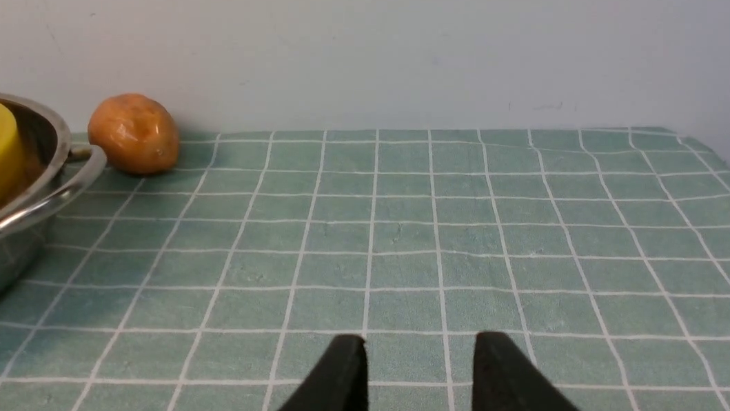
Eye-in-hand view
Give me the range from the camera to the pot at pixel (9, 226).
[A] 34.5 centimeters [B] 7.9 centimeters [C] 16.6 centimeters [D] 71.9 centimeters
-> A
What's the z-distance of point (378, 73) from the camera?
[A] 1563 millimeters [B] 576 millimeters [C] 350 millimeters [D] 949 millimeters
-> B
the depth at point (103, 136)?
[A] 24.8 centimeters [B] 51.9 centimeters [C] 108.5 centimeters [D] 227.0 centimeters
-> B
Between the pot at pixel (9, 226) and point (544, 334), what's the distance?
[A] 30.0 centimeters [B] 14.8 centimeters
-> A
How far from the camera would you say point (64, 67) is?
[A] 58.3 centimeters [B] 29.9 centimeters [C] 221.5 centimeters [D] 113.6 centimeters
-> A
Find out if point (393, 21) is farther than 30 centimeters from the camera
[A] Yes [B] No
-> A
